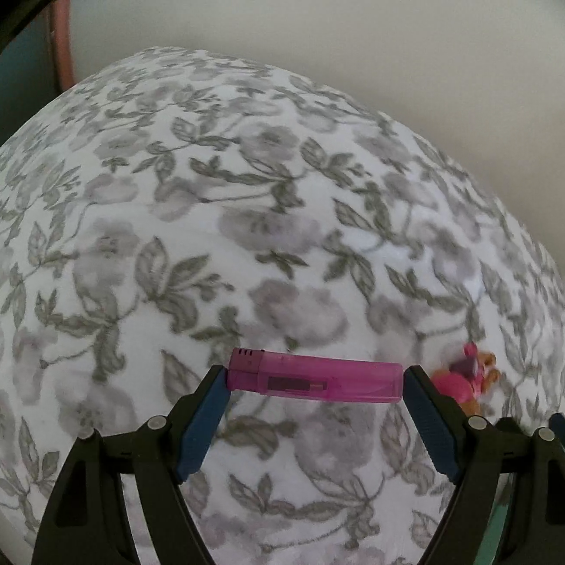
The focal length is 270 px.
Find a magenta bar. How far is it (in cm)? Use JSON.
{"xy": [268, 373], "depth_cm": 11.0}
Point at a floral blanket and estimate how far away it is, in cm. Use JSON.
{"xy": [191, 207], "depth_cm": 18.5}
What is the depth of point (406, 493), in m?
0.153
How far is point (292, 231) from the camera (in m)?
0.197
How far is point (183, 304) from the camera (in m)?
0.164
